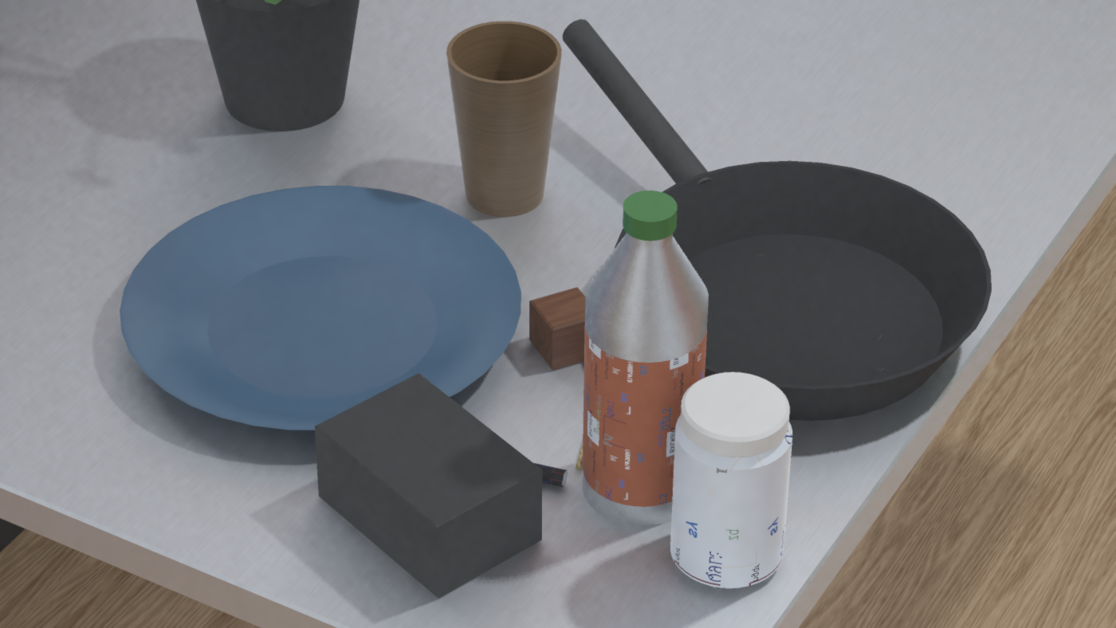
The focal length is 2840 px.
| distance from camera to the pan at <811, 264> | 187 centimeters. |
| distance from camera to the spot at pixel <137, 342> | 177 centimeters. |
| distance from camera to the block at <559, 327> | 177 centimeters. |
| distance from camera to the cup at <504, 112> | 186 centimeters. |
| distance from camera to the bottle at <639, 363> | 160 centimeters. |
| distance from camera to the spot at pixel <84, 117> | 201 centimeters. |
| measured depth of the spot at pixel <725, 339> | 181 centimeters. |
